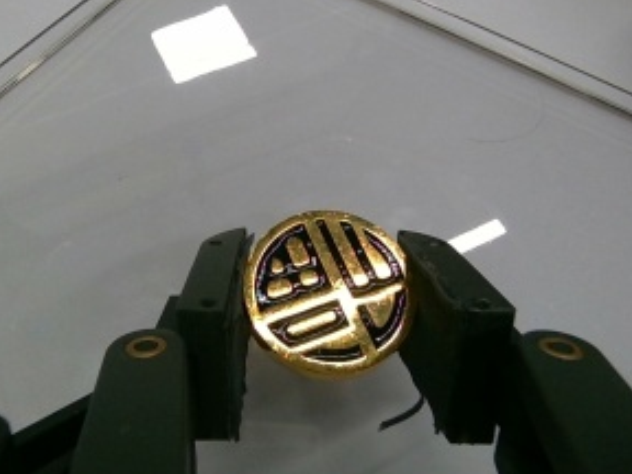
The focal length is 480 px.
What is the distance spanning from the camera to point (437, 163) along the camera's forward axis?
0.490 ft

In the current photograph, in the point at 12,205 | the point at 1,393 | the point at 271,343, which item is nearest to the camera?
the point at 271,343

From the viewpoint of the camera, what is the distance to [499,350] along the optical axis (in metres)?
0.072

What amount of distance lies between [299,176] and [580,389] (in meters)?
0.097

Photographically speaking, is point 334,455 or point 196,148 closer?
point 334,455

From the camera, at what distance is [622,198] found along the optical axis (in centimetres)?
15.1

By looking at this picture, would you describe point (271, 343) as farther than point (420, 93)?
No

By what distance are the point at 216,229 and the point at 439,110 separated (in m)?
0.083

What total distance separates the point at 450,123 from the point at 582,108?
0.047 m

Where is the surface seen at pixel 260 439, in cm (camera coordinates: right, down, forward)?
(-1.3, 4.7, 10.8)

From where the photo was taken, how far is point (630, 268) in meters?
0.140

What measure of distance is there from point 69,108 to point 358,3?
109mm

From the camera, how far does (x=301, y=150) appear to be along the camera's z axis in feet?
0.480

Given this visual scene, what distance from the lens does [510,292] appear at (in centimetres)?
13.2

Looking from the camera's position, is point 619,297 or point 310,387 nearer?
point 310,387

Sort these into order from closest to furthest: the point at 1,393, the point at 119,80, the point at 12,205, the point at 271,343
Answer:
the point at 271,343 → the point at 1,393 → the point at 12,205 → the point at 119,80

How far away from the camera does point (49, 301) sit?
0.383 ft

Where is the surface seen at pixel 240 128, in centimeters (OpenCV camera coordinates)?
(-2.4, -3.4, 14.8)

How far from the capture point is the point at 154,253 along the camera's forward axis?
0.126m

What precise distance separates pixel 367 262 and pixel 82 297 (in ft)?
0.255

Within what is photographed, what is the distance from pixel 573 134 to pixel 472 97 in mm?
34

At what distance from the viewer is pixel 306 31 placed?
16.9 cm

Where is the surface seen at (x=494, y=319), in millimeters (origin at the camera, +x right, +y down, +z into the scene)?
(26, 12, 71)
